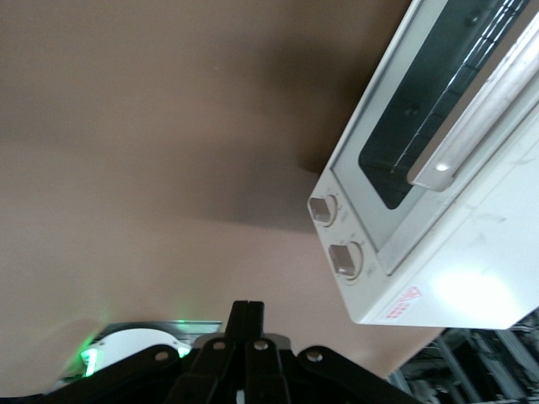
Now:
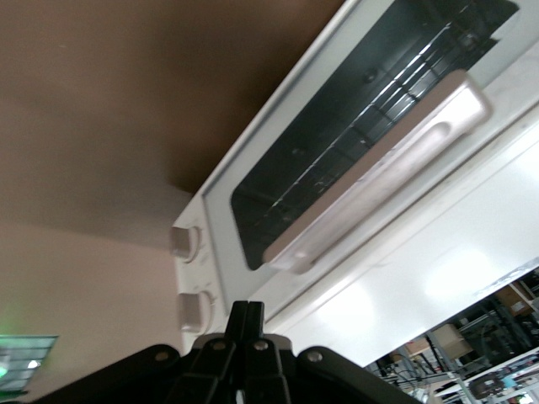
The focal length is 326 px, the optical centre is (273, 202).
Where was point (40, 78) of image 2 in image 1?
[201, 97]
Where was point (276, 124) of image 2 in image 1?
[389, 85]
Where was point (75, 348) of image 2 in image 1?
hidden
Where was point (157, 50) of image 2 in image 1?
[279, 51]
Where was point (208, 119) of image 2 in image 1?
[324, 101]
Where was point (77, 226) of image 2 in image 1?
[231, 217]
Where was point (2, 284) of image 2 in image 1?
[183, 274]
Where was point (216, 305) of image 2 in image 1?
[365, 248]
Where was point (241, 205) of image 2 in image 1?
[369, 163]
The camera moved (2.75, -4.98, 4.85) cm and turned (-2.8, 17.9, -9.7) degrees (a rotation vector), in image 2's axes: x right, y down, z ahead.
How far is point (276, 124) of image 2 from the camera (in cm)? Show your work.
Same point in image 1: (389, 85)
Lens distortion: small
Corrected for the turn = (389, 85) rotated by (2.8, -17.9, 9.7) degrees = (302, 87)
Parallax in y = 87 - 124 = -37 px
Pixels from centre = 87 - 202 = -115 px
Depth = (focal length · move down - pixels from centre · move ahead) / parallax = (326 · (-4.98) - (-115) · 4.85) / (-37) = (-1623.48 - (-557.75)) / (-37) = -1065.73 / (-37) = 28.8 cm
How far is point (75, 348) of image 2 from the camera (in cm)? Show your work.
Same point in image 1: hidden, so can't triangulate
Estimated depth ≈ 55.8 cm
